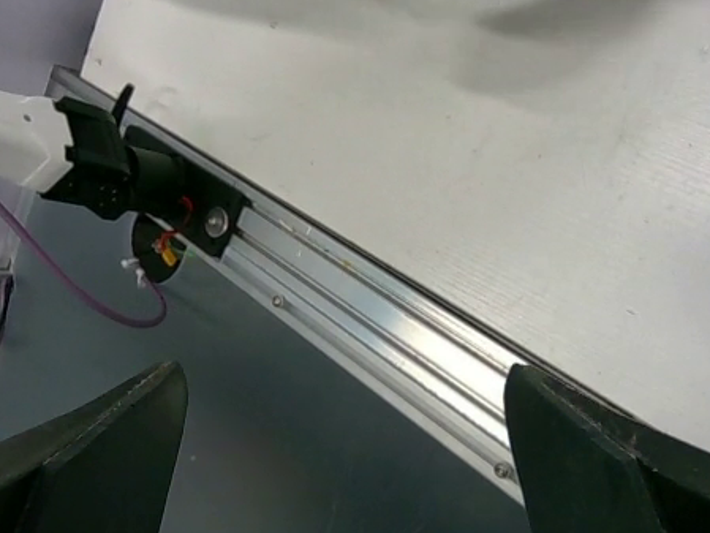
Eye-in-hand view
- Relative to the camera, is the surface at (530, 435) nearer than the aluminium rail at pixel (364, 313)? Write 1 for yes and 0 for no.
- 1
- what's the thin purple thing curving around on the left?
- It's a purple cable.
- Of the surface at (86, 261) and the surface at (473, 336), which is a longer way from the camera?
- I'd go with the surface at (86, 261).
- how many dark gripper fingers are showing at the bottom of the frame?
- Two gripper fingers are showing.
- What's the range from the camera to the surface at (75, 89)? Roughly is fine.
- It's roughly 76 cm from the lens.
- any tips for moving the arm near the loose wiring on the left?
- Go slowly and don't snag the wires.
